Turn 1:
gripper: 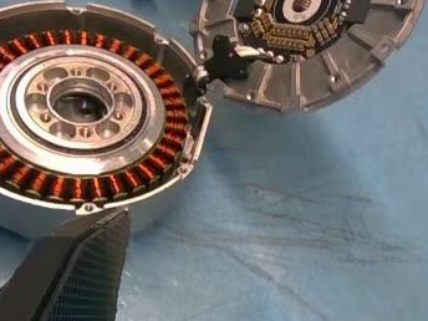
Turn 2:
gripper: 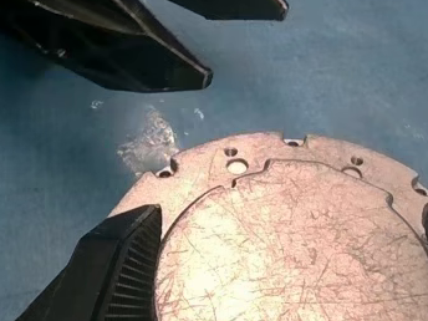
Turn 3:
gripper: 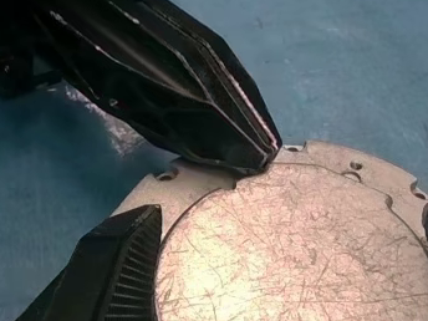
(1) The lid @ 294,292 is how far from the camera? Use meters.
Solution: 0.093 meters
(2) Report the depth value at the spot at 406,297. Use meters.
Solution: 0.092 meters
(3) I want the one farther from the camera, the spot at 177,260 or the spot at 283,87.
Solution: the spot at 283,87
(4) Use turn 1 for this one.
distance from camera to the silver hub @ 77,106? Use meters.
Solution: 0.189 meters
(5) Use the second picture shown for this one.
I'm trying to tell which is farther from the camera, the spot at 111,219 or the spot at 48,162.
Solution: the spot at 48,162
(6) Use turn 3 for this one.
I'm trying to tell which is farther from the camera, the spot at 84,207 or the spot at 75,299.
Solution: the spot at 84,207
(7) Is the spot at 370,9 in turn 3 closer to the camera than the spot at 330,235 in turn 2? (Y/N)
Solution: N
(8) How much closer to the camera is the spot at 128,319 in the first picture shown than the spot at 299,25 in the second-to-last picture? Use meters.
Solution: 0.042 meters
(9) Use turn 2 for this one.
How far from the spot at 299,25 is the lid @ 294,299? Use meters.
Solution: 0.150 meters
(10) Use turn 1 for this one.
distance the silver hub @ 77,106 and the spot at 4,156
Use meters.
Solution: 0.035 meters
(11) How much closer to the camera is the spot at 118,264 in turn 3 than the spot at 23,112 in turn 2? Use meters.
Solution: 0.095 meters
